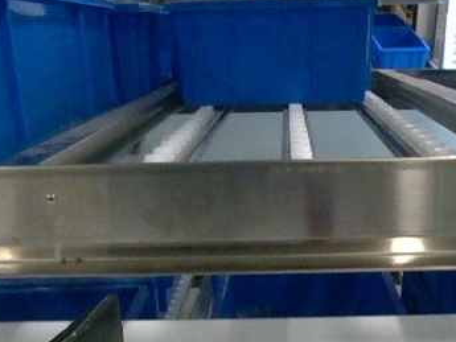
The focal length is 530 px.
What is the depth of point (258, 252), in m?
0.447
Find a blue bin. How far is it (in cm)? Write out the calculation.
Location: (300, 49)
Endpoints: (178, 53), (367, 49)
Span in the image = sqrt((367 - 178)^2 + (53 - 49)^2) = 189 px
Real span: about 31.7 cm
Distance from the camera = focal length * real span / span in the image = 530 * 31.7 / 189 = 88.9 cm
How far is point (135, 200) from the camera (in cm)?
42.6
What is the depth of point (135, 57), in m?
0.889
